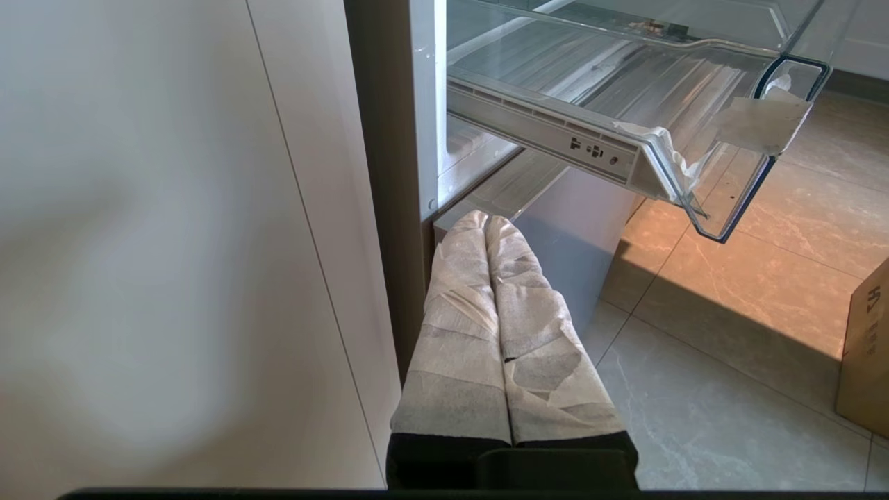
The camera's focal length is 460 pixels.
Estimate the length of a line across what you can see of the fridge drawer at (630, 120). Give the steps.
Real span: about 25.9 cm
Edges: (464, 120), (802, 120)
Span in pixels = 802 - 464 = 338 px
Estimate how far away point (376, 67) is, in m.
0.338
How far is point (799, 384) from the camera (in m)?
1.202
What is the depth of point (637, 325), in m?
1.331
